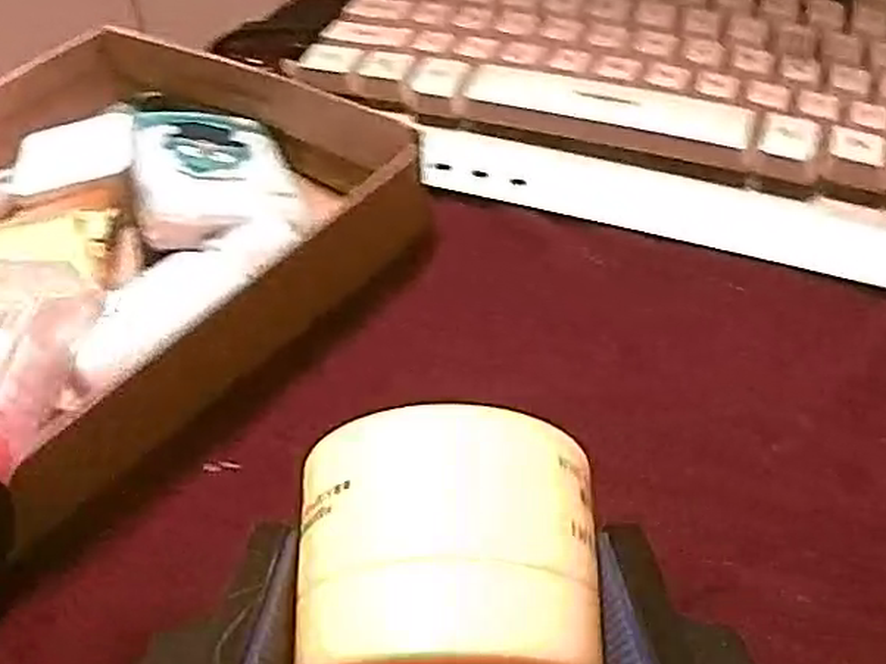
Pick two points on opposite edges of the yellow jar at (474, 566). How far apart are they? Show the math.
Real size ≈ 3.8 cm
Opposite edges: (298, 566), (598, 566)
Apparent size = 598 − 298 = 300 px
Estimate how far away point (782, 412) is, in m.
0.24
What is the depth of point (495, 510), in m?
0.11
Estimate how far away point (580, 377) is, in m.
0.26
